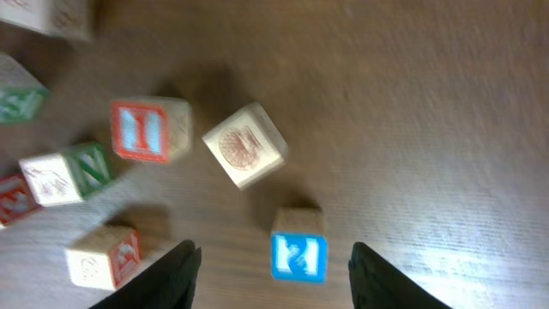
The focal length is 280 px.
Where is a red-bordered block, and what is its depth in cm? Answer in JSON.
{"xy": [140, 120], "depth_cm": 14.3}
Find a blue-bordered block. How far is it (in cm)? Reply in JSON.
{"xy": [298, 249], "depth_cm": 14.9}
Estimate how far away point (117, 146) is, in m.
0.149
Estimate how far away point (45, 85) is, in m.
0.181
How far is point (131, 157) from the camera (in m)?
0.150
